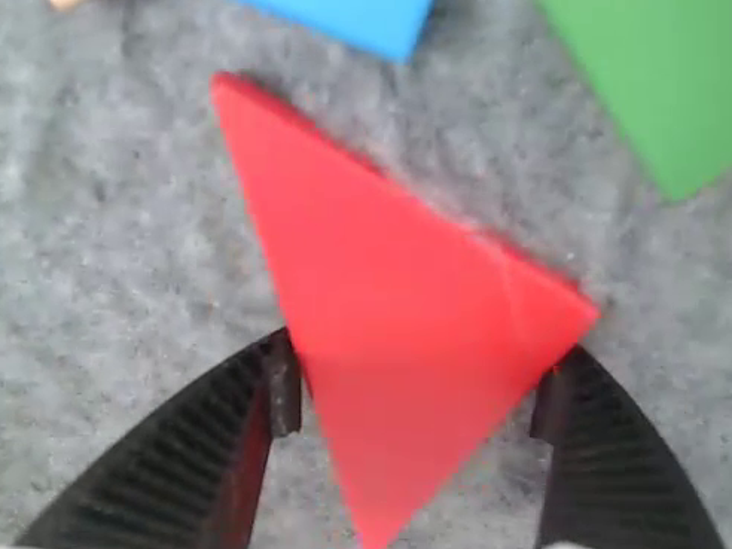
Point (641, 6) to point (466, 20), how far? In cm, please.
around 2.3 cm
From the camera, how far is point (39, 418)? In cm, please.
around 13.9 cm
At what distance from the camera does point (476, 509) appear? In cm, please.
around 14.6 cm
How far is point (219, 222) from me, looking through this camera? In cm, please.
around 11.3 cm
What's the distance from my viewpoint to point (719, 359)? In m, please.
around 0.124 m
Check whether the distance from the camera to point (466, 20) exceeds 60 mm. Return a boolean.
true
